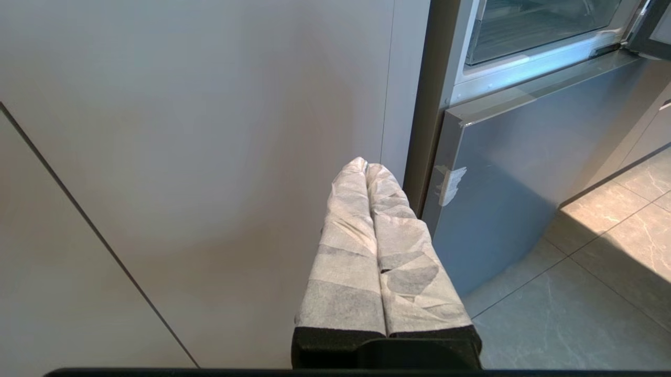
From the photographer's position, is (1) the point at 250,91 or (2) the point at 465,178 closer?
(1) the point at 250,91

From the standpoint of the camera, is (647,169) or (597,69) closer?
(597,69)

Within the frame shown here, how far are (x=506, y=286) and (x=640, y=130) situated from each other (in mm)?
848

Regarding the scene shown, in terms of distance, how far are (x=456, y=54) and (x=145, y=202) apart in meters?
0.520

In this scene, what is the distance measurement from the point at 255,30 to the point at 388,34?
204mm

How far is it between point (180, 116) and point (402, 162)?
44.2 centimetres

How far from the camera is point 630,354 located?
3.534ft

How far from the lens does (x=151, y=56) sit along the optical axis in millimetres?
336

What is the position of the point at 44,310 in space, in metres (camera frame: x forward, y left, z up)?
(0.412, 0.356, -0.143)

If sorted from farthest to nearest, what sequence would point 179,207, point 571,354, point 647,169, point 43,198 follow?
point 647,169 → point 571,354 → point 179,207 → point 43,198

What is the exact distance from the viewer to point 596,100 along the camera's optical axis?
785 millimetres

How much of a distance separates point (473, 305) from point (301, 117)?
40.35 inches

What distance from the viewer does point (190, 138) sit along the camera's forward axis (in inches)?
15.91

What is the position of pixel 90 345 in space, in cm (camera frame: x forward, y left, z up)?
(48.7, 35.4, -21.9)

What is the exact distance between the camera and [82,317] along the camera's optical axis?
0.450m

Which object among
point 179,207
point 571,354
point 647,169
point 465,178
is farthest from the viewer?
point 647,169

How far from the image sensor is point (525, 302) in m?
1.204

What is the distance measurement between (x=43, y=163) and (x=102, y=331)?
28.5 cm

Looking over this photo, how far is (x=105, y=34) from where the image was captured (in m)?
0.305

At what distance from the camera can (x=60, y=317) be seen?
16.97 inches

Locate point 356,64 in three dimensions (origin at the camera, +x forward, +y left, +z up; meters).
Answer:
(0.487, -0.030, 0.185)

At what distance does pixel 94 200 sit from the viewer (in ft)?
1.229
